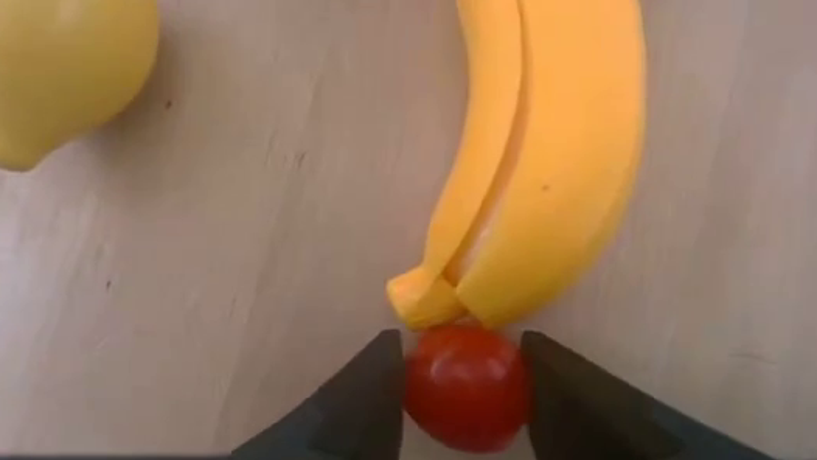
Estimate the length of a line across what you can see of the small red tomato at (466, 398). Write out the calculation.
Real span ~ 2.5 cm
Endpoints: (466, 322), (466, 451)
Span in the image = 451 - 322 = 129 px
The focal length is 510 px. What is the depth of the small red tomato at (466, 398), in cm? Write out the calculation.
Depth = focal length * real span / span in the image = 510 * 2.5 / 129 = 9.9 cm
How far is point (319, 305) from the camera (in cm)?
11.9
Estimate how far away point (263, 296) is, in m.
0.12
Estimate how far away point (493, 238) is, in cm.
9.1
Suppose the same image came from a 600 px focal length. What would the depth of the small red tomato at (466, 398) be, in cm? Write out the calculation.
Depth = focal length * real span / span in the image = 600 * 2.5 / 129 = 11.6 cm
